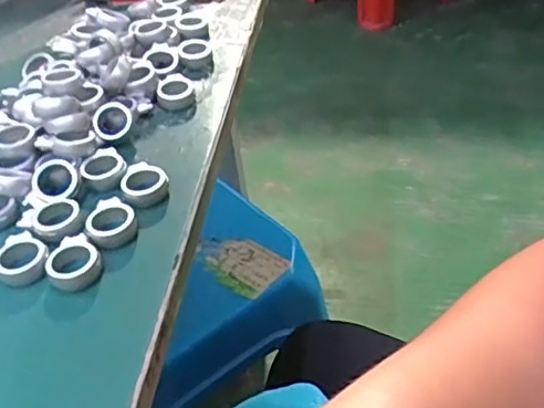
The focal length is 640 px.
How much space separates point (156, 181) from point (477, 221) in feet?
3.64

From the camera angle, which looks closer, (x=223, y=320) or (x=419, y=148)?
(x=223, y=320)

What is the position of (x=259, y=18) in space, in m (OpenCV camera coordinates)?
(-0.011, -0.157, 0.545)

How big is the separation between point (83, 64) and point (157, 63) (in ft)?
0.17

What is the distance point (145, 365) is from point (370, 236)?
3.543 feet

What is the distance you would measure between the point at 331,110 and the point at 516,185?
53.8cm

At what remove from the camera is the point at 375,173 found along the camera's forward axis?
1494 mm

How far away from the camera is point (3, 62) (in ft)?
1.68

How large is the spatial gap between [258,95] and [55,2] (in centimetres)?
115.6

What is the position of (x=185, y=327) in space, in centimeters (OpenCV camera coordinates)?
(-8.1, 11.6, 61.3)

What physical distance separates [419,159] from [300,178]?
291 mm

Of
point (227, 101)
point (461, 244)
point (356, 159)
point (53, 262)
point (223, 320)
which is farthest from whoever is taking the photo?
point (356, 159)

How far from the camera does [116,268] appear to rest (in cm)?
33.6

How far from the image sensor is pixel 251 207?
725 millimetres

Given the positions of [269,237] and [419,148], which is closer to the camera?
[269,237]

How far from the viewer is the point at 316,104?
1.73 meters

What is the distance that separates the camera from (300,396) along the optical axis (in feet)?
1.11

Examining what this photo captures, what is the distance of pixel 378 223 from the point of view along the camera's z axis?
1.37 meters

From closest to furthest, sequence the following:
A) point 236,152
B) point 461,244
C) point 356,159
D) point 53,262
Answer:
point 53,262 < point 236,152 < point 461,244 < point 356,159

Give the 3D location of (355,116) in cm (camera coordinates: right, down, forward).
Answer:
(22.0, -23.0, 168.7)

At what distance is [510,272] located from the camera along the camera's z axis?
31.4cm

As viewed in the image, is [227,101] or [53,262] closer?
[53,262]

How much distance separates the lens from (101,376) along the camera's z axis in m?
0.29
